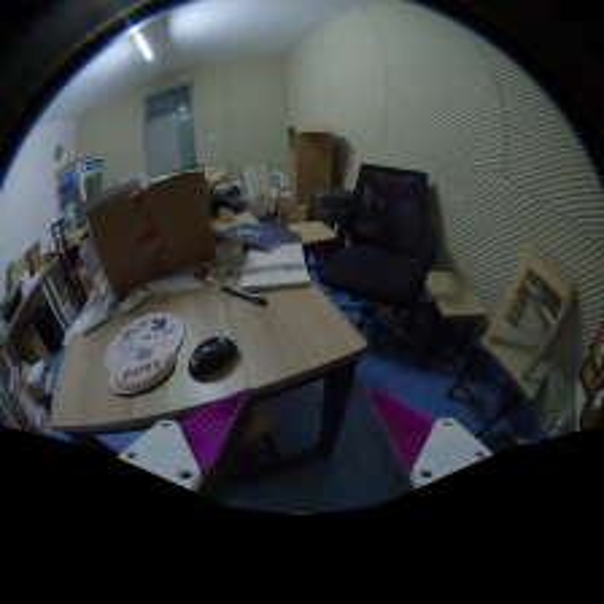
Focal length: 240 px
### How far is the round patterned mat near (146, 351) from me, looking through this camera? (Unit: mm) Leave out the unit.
427

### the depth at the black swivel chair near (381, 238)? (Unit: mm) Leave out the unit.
1421

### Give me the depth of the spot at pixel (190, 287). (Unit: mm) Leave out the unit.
636

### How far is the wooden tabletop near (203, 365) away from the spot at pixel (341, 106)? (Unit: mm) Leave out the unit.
2595

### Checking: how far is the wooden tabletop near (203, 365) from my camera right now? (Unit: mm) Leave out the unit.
381

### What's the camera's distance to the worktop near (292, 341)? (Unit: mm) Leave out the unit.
450

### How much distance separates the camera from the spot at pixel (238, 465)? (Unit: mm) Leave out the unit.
794

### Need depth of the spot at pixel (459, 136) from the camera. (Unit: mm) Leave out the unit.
829

